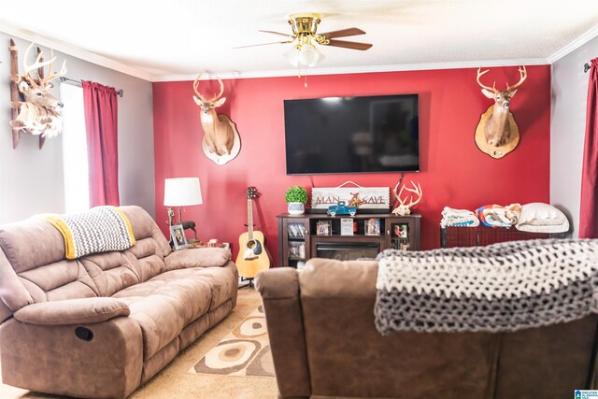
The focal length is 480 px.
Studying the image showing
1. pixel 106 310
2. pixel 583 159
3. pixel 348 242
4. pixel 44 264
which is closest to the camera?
pixel 106 310

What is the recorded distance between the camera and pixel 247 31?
3.96 metres

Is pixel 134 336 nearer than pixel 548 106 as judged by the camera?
Yes

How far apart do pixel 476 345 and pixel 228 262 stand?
282 centimetres

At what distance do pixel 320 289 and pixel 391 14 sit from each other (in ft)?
8.31

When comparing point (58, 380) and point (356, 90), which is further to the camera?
point (356, 90)

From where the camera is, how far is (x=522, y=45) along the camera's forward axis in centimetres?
457

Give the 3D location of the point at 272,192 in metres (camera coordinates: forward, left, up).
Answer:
(5.69, 0.31, 0.09)

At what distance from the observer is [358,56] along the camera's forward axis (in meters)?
4.93

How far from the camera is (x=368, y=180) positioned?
5492 mm

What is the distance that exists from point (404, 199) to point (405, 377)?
3688mm

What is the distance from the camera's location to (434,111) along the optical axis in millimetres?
5371

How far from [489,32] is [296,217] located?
8.35 feet

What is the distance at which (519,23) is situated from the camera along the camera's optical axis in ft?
12.7

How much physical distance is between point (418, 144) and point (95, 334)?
3.90m

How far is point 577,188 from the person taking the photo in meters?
4.54

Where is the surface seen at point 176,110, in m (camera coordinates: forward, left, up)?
(5.79, 1.48, 1.07)

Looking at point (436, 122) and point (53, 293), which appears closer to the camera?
point (53, 293)

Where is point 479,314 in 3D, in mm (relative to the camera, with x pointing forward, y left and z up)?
(1753, -659, -419)

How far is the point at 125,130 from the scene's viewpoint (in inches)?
207

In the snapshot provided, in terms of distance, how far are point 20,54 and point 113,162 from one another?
4.27ft

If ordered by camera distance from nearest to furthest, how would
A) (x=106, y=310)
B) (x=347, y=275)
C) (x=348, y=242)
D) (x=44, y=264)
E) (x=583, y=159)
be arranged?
1. (x=347, y=275)
2. (x=106, y=310)
3. (x=44, y=264)
4. (x=583, y=159)
5. (x=348, y=242)

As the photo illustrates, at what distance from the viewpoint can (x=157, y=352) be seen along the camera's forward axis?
2.95 metres
